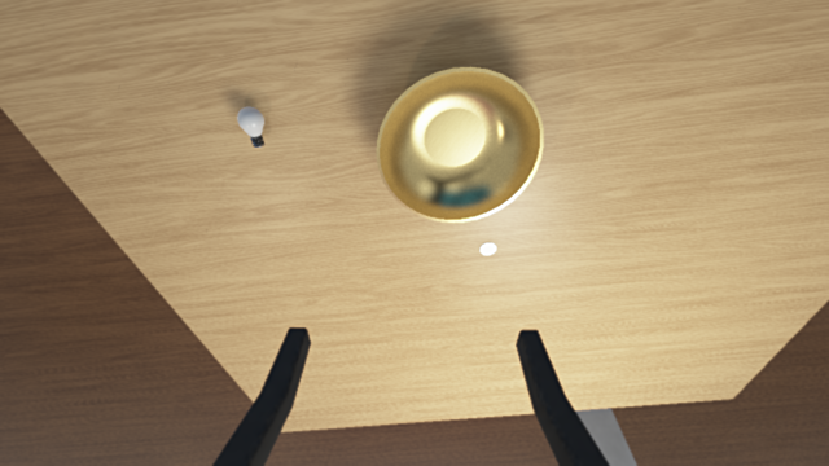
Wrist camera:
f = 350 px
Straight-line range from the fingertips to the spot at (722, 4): 0.384 metres.
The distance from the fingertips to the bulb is 0.283 metres.
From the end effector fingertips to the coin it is 0.339 metres.
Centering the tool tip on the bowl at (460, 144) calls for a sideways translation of 0.047 metres to the right.
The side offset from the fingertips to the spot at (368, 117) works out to 0.047 metres to the left.
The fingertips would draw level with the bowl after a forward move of 0.263 metres.
